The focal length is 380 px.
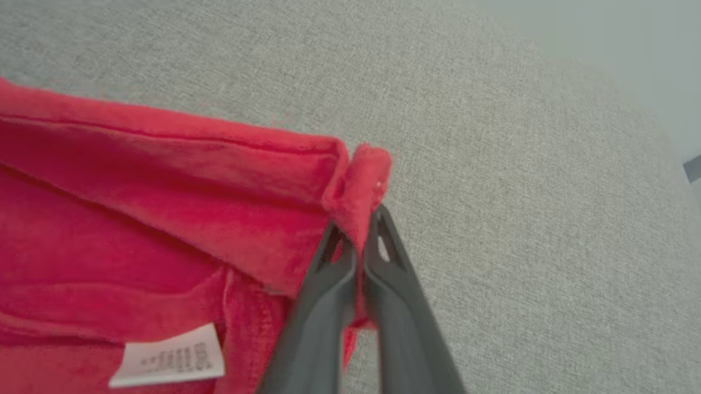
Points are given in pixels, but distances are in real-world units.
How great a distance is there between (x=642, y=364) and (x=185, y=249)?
0.237 m

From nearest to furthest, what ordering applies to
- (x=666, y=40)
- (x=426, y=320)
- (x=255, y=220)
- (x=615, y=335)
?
(x=426, y=320), (x=255, y=220), (x=615, y=335), (x=666, y=40)

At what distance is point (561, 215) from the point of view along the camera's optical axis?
22.9 centimetres

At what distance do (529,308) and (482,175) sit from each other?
0.247ft

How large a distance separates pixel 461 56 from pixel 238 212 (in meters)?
0.222

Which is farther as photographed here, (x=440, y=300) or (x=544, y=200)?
(x=544, y=200)

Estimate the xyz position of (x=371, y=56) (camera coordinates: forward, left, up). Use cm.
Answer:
(23.8, -1.3, 8.9)

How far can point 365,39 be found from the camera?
24.5cm

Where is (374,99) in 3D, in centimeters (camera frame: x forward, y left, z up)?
(22.1, -1.4, 5.7)

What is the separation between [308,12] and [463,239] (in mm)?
170

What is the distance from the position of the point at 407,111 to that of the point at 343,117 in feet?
0.140

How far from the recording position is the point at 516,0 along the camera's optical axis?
0.572 m

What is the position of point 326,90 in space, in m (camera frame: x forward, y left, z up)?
(0.211, 0.014, 0.060)

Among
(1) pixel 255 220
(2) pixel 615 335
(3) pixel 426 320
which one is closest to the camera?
(3) pixel 426 320

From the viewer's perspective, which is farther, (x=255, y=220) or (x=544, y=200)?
(x=544, y=200)

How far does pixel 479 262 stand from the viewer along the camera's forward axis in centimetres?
19.4

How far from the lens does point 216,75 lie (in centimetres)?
19.2

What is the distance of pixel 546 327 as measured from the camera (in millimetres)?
192

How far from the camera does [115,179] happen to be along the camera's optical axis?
11.4 centimetres

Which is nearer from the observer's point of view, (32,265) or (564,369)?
(32,265)

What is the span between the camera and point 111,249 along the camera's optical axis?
125mm

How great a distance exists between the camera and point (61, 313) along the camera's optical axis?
118 mm

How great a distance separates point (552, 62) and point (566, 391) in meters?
0.263
